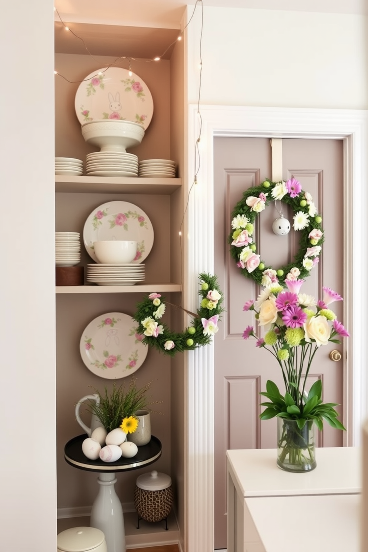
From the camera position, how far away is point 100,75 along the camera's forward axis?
2.71 m

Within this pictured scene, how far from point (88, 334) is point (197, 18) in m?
1.67

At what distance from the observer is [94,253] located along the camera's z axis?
8.80 ft

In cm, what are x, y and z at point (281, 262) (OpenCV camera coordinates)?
(50, -7, 256)

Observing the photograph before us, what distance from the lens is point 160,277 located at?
287 cm

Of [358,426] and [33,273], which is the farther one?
[358,426]

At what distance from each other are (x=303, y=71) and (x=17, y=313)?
176 centimetres

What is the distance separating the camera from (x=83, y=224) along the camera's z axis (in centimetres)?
277

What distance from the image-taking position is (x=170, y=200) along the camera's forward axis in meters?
2.88

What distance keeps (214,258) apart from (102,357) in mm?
834

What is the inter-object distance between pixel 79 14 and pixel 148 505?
7.93ft

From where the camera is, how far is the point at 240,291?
2543 millimetres

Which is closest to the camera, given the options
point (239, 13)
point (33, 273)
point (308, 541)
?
point (308, 541)

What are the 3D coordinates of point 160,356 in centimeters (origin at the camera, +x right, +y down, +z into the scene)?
(-13, 46, 287)

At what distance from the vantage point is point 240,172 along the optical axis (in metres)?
2.53

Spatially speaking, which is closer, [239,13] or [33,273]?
[33,273]

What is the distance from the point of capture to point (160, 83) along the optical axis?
285cm

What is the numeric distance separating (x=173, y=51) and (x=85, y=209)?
3.20 feet

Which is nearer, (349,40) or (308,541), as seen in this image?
(308,541)

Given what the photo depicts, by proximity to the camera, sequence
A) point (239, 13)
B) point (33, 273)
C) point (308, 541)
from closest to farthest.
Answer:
point (308, 541), point (33, 273), point (239, 13)

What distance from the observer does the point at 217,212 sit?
2.52 meters

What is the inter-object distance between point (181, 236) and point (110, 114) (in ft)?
2.65

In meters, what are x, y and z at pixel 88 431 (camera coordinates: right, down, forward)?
(-0.48, 0.78, 2.54)
